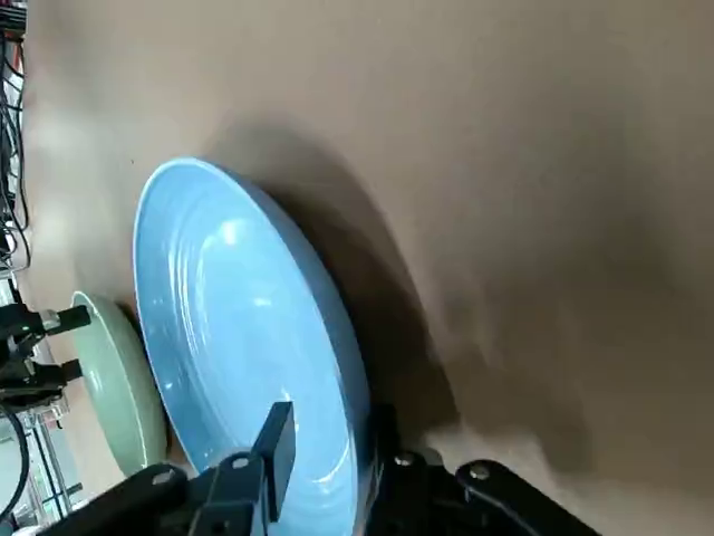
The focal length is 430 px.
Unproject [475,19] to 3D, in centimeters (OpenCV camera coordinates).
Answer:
(2.8, -6.1, 10.4)

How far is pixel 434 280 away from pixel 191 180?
0.131 m

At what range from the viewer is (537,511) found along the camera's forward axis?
0.288ft

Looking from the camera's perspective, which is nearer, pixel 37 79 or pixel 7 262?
pixel 37 79

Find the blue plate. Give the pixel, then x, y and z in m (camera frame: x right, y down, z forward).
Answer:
[244,369], at (-0.062, 0.054, 0.235)

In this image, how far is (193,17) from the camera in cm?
19.5

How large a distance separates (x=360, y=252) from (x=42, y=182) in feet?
1.784

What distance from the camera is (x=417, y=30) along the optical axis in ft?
0.379

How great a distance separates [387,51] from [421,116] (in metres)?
0.022

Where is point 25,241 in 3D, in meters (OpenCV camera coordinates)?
(-0.555, -0.047, 0.713)

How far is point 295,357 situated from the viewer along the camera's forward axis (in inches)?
7.77

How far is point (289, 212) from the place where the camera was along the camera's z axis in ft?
0.574

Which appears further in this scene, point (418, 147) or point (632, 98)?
point (418, 147)

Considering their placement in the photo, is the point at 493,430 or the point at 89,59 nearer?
the point at 493,430

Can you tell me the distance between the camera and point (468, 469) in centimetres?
10.4

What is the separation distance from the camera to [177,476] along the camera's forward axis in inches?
4.08

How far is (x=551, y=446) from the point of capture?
0.114 meters

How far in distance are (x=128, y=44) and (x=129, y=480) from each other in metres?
0.250
